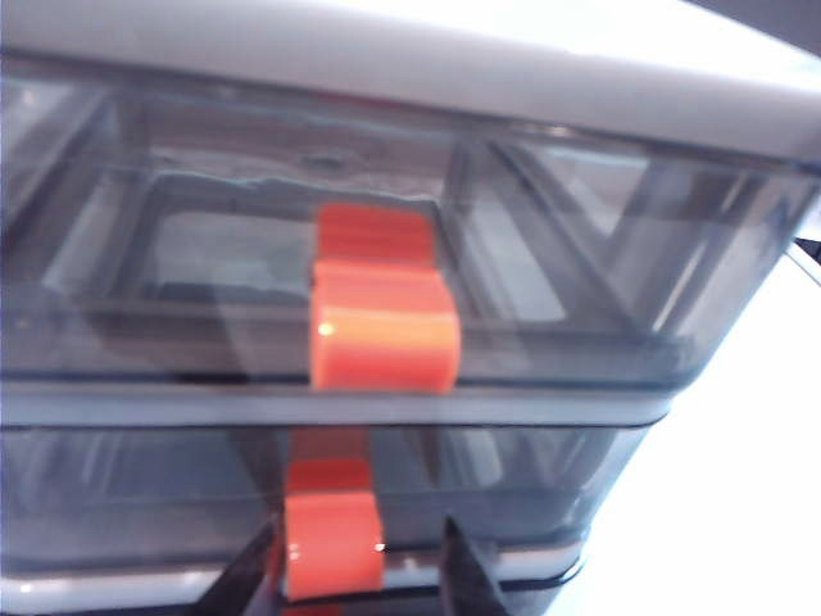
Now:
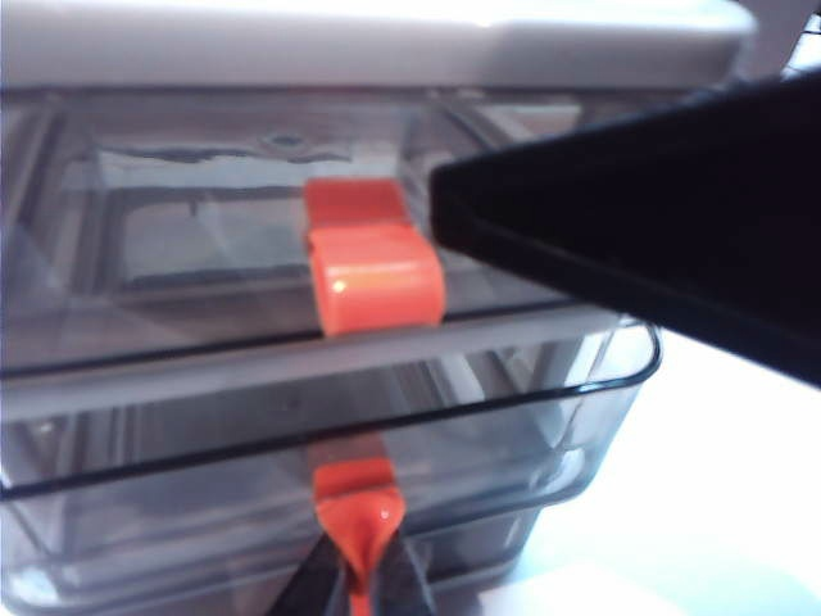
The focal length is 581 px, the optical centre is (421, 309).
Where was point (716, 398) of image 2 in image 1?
[764, 479]
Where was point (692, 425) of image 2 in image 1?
[742, 508]
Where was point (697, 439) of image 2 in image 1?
[749, 525]
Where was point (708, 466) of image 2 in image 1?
[763, 556]
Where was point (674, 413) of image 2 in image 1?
[723, 494]
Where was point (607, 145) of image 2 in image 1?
moved
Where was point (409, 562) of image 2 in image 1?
on the gripper
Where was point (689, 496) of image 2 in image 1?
[746, 589]
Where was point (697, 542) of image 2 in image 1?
out of view
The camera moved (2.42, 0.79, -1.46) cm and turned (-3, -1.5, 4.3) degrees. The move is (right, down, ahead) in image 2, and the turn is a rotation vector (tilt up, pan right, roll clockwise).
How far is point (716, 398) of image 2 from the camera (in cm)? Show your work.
In image 1: (764, 479)
Lens distortion: small
Without the rotation = (764, 479) rotated by (3, 1.5, -4.3) degrees = (791, 422)
Disparity in x = 791 − 716 = 75 px
Pixels from centre = 791 − 421 = 370 px
Depth = (focal length × move right − pixels from centre × move ahead) / disparity = (581 × 2.42 − 370 × (-1.46)) / 75 = (1406.02 − (-540.2)) / 75 = 1946.22 / 75 = 25.9 cm
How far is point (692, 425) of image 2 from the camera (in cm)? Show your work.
In image 1: (742, 508)
Lens distortion: small
Without the rotation = (742, 508) rotated by (3, 1.5, -4.3) degrees = (770, 452)
Disparity in x = 770 − 692 = 78 px
Pixels from centre = 770 − 421 = 349 px
Depth = (focal length × move right − pixels from centre × move ahead) / disparity = (581 × 2.42 − 349 × (-1.46)) / 78 = (1406.02 − (-509.54)) / 78 = 1915.56 / 78 = 24.6 cm
